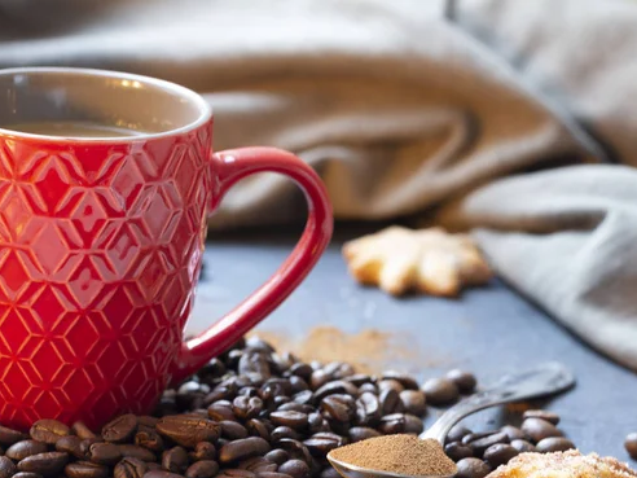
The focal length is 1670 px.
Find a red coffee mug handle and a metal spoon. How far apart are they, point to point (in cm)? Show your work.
Red coffee mug handle: pixel (289, 267), depth ≈ 50.3 cm
Metal spoon: pixel (449, 417), depth ≈ 50.0 cm
Offset in the image plane ≈ 6.6 cm
Depth offset = 50.3 - 50.0 = 0.3 cm
Total distance = sqrt(offset in the image plane^2 + depth offset^2) = sqrt(6.6^2 + 0.3^2) = 6.6 cm
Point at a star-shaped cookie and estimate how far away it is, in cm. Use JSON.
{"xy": [417, 261], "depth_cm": 62.6}
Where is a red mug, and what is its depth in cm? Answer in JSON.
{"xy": [84, 240], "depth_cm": 45.0}
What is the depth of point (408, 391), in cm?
52.0
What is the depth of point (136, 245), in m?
0.46
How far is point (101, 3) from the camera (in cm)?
69.4
